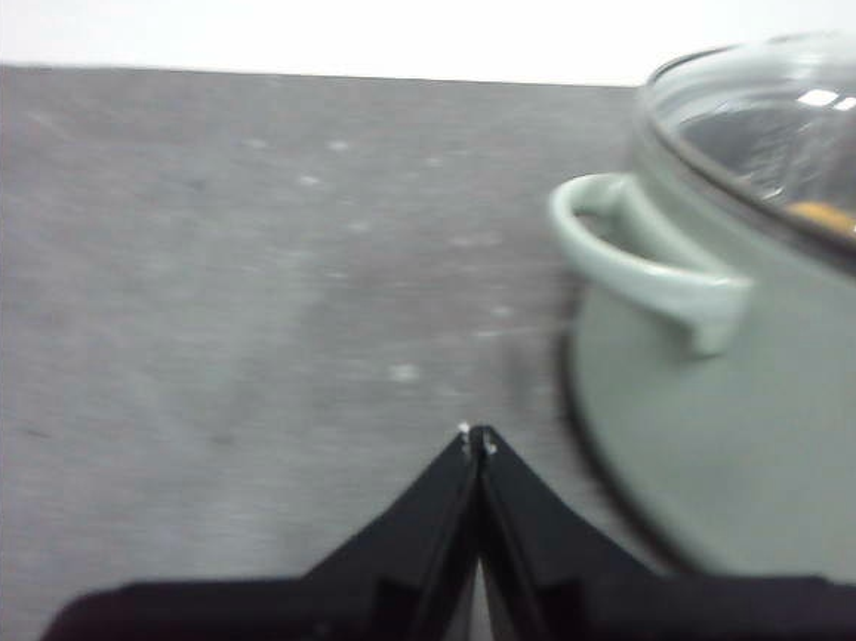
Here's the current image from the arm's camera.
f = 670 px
Q1. Along the gripper's forward direction, how far do the fingertips have left to the steamer at pixel (763,387)?
A1. 2.0 inches

Q2. Need the left-right offset of the steamer at pixel (763,387) wrt the fingertips.
A2. right: 3.1 inches

